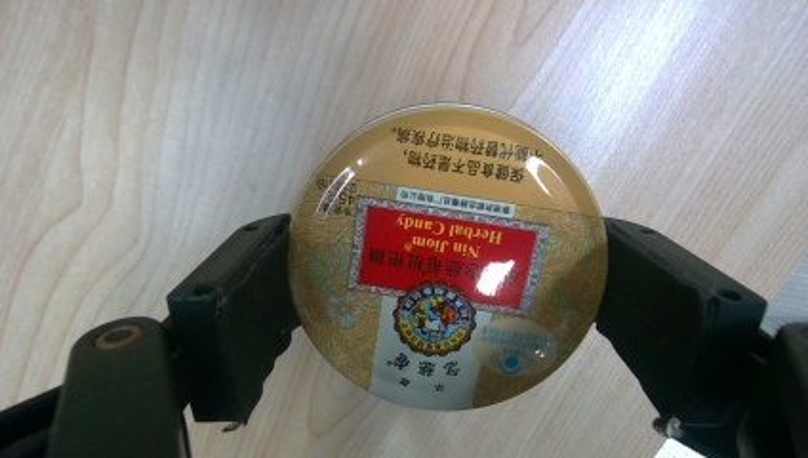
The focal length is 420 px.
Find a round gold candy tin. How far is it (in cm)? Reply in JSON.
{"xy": [446, 249], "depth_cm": 8.5}
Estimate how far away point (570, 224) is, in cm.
8.5
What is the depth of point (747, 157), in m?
0.140
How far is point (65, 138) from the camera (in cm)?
15.1
